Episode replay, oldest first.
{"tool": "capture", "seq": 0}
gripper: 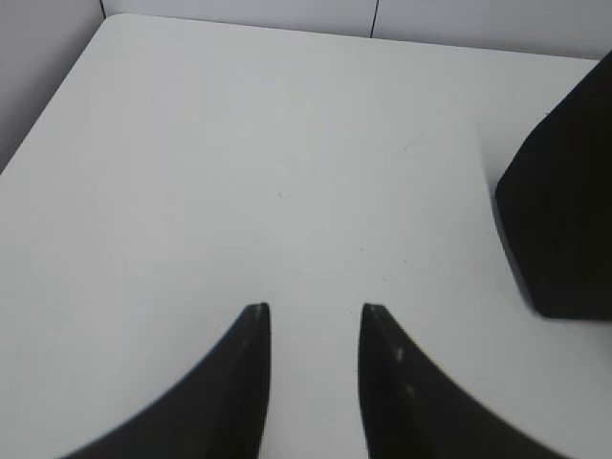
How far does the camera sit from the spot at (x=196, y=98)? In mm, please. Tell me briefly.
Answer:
Close to 531 millimeters.
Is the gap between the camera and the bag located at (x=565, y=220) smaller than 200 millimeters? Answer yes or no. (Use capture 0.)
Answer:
no
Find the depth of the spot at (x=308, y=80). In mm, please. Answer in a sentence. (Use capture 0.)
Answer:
The depth is 581 millimeters.
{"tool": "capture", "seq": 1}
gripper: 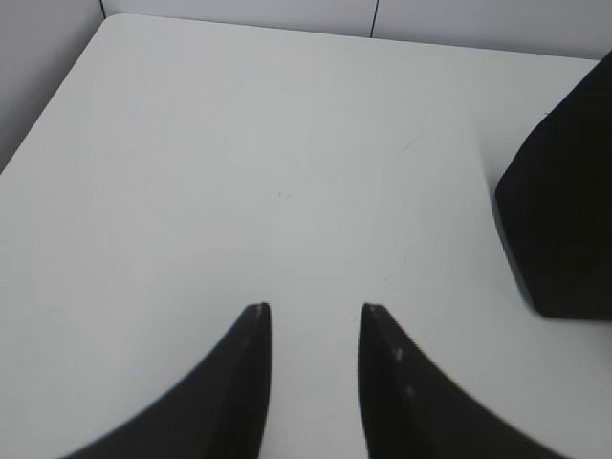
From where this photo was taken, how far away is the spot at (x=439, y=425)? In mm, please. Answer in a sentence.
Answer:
I'd say 69 millimeters.
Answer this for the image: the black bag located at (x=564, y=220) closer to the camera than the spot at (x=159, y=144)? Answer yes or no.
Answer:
yes
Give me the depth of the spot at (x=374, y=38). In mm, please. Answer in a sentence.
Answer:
It's about 688 millimeters away.
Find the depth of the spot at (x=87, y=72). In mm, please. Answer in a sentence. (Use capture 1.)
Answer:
The depth is 543 millimeters.
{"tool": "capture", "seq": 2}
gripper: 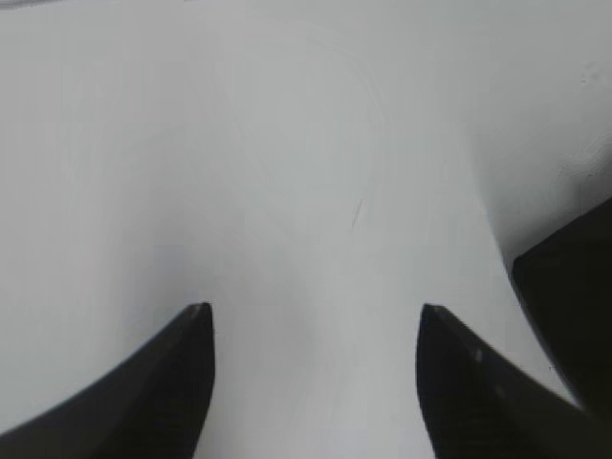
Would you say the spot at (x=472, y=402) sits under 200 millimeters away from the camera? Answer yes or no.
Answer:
yes
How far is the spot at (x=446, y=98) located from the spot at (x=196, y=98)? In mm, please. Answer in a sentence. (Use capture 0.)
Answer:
My estimate is 302 millimeters.
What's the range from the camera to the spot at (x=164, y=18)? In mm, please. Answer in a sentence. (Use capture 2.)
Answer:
I'd say 378 millimeters.
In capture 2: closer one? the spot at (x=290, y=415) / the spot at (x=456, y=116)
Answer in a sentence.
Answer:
It's the spot at (x=290, y=415).
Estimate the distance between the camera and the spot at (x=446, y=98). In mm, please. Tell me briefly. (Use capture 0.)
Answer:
Around 585 millimeters.
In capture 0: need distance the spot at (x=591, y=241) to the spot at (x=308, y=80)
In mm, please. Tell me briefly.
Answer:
Best guess: 369 millimeters.
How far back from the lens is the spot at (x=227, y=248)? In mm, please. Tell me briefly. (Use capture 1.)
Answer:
Roughly 390 millimeters.
